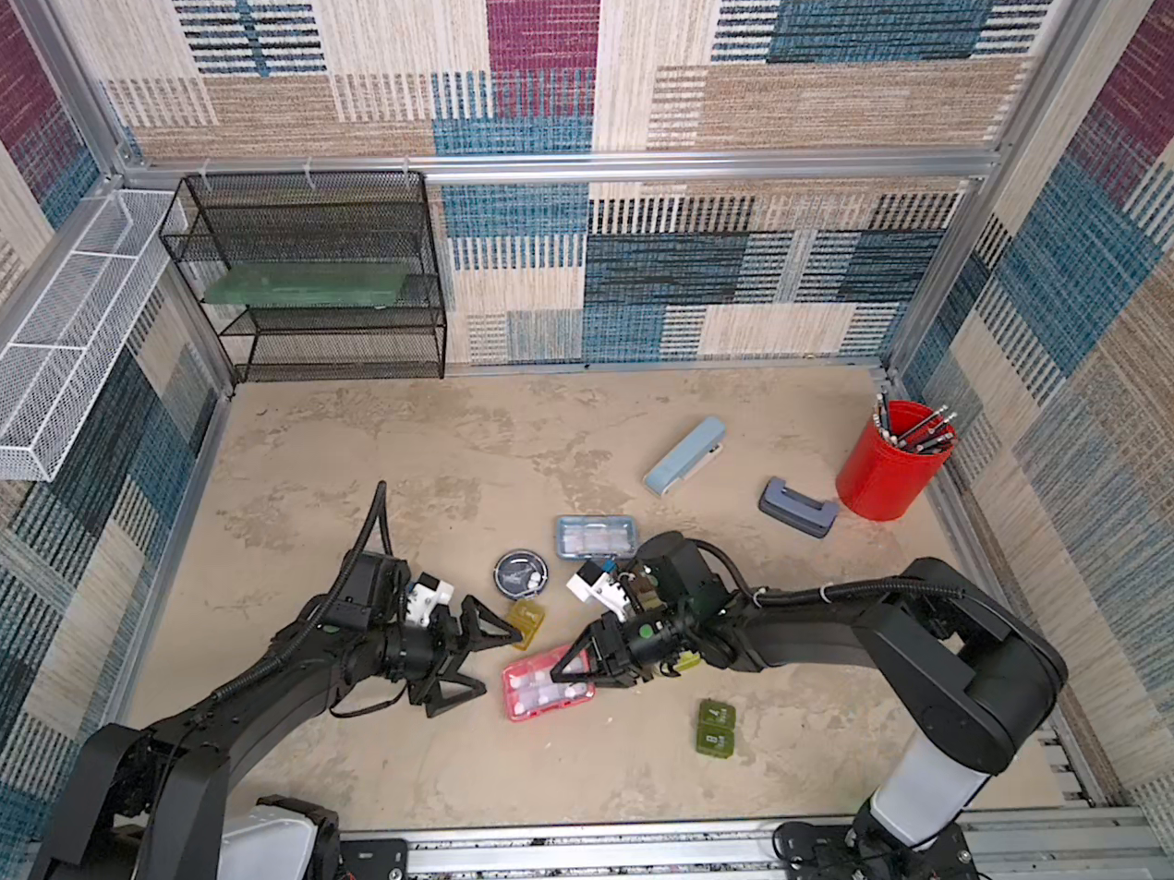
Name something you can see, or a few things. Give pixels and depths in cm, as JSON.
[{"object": "round dark blue pillbox", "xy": [520, 574], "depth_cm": 97.2}, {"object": "small green two-compartment pillbox", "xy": [714, 736], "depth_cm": 82.1}, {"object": "black wire mesh shelf", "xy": [320, 276], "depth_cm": 110.0}, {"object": "red pen cup", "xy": [901, 453], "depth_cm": 91.7}]
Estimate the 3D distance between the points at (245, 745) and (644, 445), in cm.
79.0
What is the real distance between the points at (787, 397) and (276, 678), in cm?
93.2
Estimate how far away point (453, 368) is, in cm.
126.7
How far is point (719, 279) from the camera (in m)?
1.152
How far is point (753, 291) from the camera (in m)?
1.168
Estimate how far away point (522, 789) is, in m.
0.816
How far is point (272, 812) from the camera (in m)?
0.639
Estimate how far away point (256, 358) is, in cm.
114.6
